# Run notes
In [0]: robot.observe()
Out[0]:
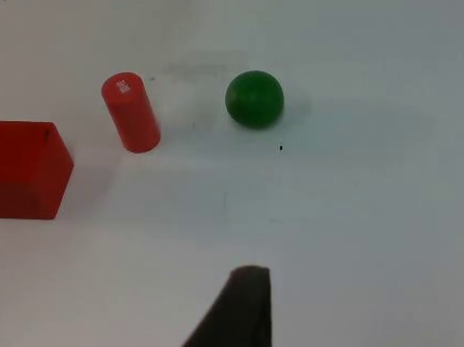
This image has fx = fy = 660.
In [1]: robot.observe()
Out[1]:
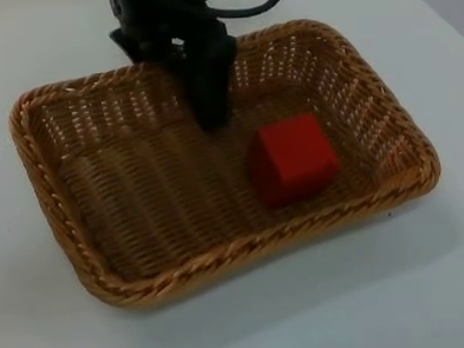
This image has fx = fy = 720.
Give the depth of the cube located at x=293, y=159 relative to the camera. 21.2 inches.
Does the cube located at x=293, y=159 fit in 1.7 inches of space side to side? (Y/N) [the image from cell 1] N.
